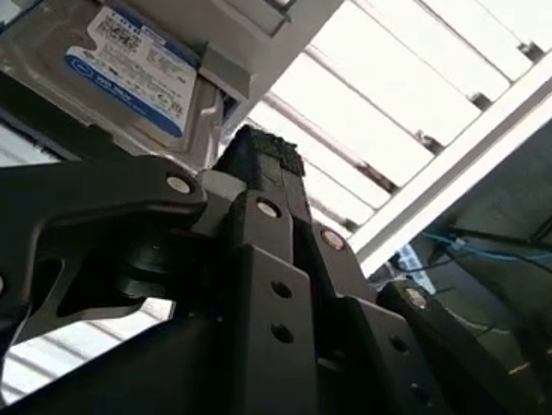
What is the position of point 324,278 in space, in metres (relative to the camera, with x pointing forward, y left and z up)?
(0.114, -0.009, -0.013)

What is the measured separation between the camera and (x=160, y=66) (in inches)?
11.62

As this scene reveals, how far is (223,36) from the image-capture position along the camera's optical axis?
1.131ft

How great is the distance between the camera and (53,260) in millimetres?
92

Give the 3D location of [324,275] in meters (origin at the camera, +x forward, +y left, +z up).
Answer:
(0.114, -0.009, -0.013)

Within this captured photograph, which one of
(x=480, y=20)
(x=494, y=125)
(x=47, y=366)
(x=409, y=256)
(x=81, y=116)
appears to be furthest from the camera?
(x=409, y=256)

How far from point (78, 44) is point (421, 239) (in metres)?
1.268

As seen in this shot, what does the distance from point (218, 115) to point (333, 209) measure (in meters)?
0.150

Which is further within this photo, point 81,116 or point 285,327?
point 81,116

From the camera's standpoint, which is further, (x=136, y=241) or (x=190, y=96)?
(x=190, y=96)

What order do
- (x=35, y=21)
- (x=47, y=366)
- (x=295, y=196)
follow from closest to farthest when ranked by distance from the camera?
(x=295, y=196), (x=35, y=21), (x=47, y=366)

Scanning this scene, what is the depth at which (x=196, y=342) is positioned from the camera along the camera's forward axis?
3.33 inches

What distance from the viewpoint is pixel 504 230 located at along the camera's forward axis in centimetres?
145.3

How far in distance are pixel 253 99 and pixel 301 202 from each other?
24.0 centimetres

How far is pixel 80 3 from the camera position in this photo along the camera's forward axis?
283mm

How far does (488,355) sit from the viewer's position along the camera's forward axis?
0.113 m

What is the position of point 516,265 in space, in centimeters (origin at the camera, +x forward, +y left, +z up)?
(148.1, -57.2, -13.8)

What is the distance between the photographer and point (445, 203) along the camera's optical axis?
0.423 m

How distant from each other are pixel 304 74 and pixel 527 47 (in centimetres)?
13.3

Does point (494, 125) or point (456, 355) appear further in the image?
point (494, 125)

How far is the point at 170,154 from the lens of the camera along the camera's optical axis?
0.789 ft

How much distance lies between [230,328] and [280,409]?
0.016m

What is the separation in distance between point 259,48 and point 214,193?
0.241 meters
